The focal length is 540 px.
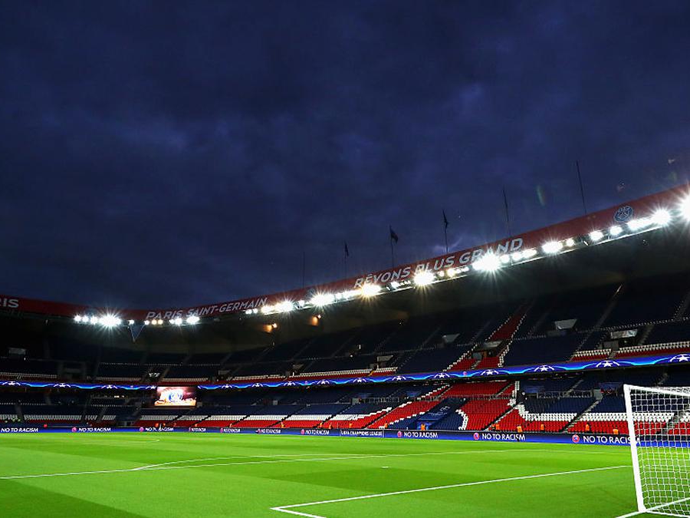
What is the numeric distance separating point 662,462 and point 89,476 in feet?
53.8

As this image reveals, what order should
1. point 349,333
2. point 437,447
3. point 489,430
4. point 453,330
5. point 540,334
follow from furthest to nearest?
point 349,333 → point 453,330 → point 540,334 → point 489,430 → point 437,447

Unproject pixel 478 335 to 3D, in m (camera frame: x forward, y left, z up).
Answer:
(45.39, -11.32, -6.50)

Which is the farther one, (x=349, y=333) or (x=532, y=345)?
(x=349, y=333)

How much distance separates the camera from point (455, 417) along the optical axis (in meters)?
38.2

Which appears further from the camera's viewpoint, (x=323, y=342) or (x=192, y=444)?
(x=323, y=342)

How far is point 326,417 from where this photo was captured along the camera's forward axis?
153ft

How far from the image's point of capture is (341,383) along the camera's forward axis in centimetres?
4788

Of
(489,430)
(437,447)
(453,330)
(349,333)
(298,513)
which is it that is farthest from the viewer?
(349,333)

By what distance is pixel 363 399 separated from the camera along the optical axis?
47.6 meters

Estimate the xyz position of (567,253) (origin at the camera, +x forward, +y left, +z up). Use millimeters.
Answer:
(38487, -16015, 367)

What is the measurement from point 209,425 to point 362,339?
17506mm

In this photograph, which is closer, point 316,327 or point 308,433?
point 308,433

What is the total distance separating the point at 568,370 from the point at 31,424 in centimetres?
4769

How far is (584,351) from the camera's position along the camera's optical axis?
118 ft

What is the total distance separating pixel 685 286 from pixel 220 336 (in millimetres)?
48647

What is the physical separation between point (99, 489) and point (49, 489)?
97cm

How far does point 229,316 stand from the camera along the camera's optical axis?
55.5 metres

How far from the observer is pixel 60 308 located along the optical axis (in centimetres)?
5401

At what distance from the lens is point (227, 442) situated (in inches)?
1217

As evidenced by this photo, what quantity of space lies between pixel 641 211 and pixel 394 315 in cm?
3109

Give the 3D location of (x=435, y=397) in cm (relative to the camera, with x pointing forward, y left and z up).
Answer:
(4265, -715, -1102)

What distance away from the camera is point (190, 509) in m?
9.04
